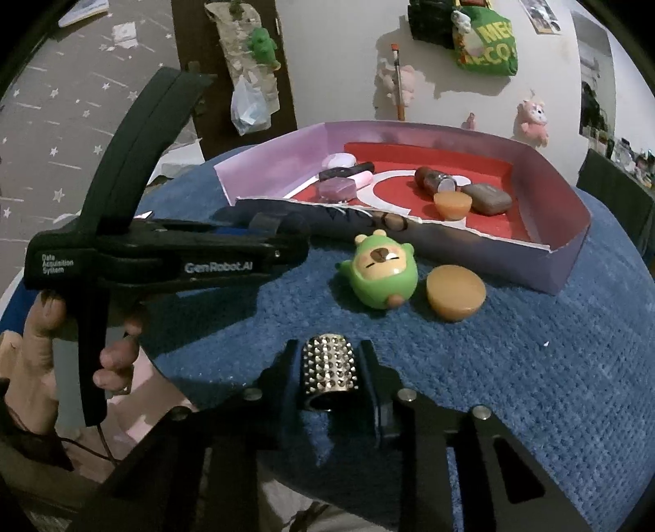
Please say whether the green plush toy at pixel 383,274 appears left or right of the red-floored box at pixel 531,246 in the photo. left
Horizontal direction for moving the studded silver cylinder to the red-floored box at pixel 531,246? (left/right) right
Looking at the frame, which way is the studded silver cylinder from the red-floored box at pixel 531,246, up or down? down
